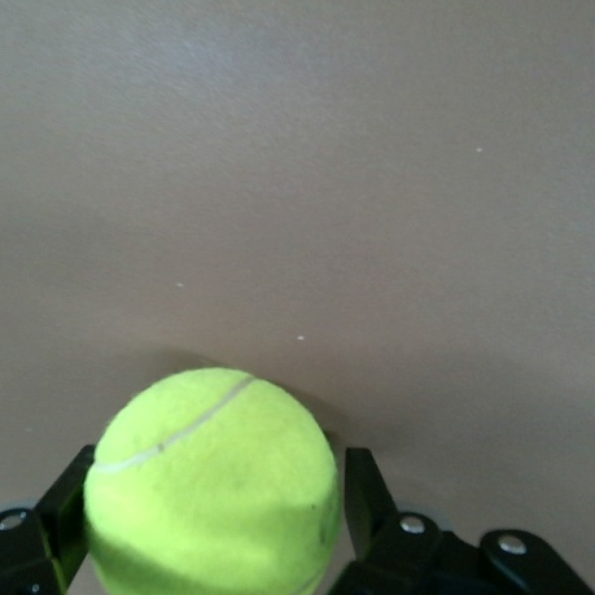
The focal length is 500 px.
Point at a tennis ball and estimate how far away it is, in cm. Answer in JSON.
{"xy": [213, 478], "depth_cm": 12.0}
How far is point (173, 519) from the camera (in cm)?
11.4
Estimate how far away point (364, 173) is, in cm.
15.0
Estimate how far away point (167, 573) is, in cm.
11.2
